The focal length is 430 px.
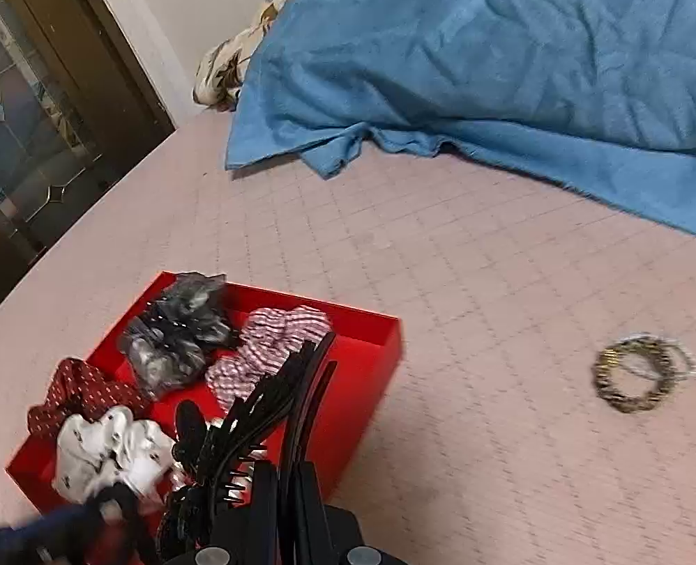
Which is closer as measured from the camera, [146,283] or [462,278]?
[462,278]

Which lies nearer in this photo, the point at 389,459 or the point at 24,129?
the point at 389,459

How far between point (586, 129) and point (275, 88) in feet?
1.359

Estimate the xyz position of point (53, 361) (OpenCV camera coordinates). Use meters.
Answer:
(-0.317, 0.075, 0.379)

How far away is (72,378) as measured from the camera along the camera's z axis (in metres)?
0.278

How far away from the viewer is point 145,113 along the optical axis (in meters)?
1.067

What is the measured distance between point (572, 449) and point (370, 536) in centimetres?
13.4

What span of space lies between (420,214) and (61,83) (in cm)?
99.6

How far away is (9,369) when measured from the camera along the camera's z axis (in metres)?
0.394

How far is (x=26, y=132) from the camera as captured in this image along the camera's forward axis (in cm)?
78.9

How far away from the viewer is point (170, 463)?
23.7 cm

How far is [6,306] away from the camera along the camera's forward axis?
20.59 inches

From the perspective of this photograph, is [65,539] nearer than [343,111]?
Yes

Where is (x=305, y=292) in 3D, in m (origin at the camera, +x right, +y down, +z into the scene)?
(-0.037, 0.008, 0.368)

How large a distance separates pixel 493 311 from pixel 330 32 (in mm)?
461

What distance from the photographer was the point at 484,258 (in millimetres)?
354

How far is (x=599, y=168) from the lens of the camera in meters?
0.392

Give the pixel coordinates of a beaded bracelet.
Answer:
[640, 372]
